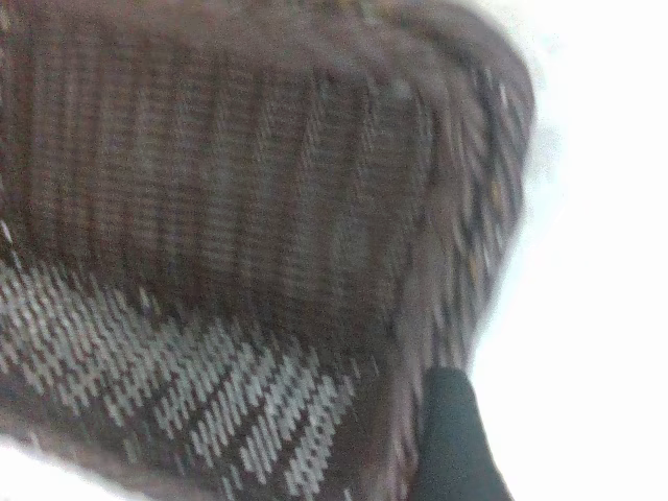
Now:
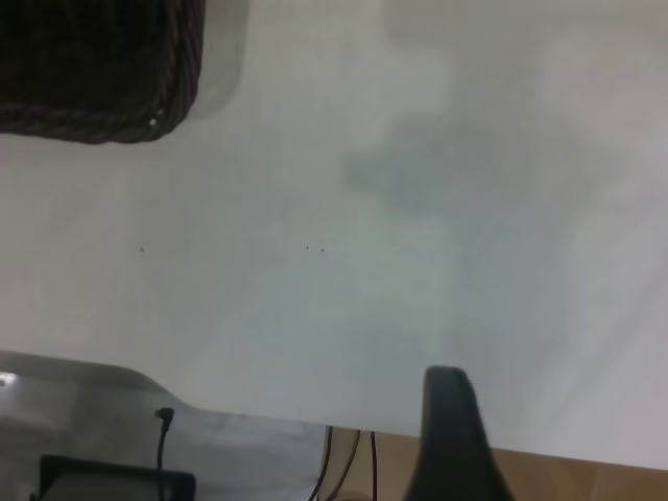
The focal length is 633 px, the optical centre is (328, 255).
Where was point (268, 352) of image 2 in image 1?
out of view
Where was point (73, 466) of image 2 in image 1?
out of view
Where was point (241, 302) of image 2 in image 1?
out of view
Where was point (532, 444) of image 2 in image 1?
out of view
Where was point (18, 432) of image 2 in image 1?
out of view
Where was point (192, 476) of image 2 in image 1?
out of view
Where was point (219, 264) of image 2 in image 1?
out of view
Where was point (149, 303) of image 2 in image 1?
out of view
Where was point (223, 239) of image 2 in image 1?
out of view
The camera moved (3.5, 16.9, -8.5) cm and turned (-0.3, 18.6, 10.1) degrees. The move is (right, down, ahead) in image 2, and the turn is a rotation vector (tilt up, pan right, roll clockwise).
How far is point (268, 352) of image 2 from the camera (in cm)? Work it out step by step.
Same point in image 1: out of view, so can't triangulate
Estimated depth ≈ 43.0 cm
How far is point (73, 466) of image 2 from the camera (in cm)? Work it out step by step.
Same point in image 1: out of view, so can't triangulate
Estimated depth ≈ 83.0 cm
